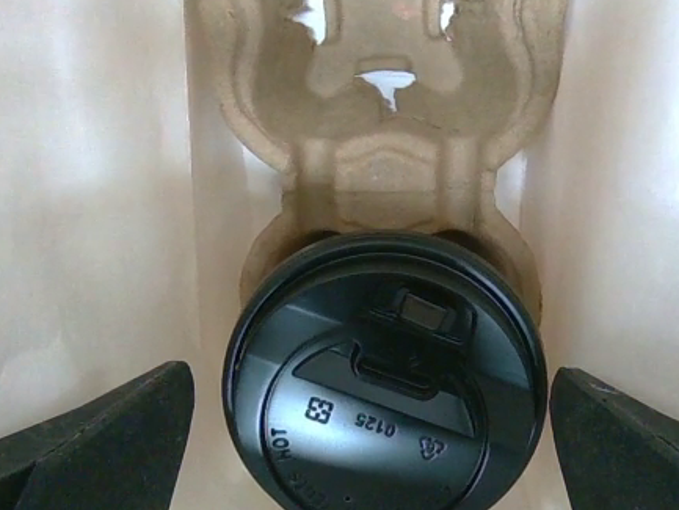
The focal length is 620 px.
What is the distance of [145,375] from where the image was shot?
13.2cm

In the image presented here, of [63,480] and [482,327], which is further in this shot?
[482,327]

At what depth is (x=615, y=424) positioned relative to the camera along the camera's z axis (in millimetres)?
104

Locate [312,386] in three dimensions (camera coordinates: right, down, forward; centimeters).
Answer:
(-0.5, 2.6, 12.1)

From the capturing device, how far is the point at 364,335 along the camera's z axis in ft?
0.389

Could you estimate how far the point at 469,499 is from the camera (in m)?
0.124

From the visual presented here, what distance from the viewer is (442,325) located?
0.118m

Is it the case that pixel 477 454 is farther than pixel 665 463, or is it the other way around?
pixel 477 454

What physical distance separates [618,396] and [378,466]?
0.049 m

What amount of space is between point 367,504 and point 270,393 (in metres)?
0.031

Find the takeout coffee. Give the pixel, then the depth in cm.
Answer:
(381, 397), 11.9 cm

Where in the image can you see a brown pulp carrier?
[388,99]

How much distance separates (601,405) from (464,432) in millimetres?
27

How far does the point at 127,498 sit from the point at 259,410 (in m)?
0.029

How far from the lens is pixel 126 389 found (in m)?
0.123

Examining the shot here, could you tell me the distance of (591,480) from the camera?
11.4 cm

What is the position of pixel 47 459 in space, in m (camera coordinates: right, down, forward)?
(-0.041, 0.029, 0.087)

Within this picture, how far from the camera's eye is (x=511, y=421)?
0.120m
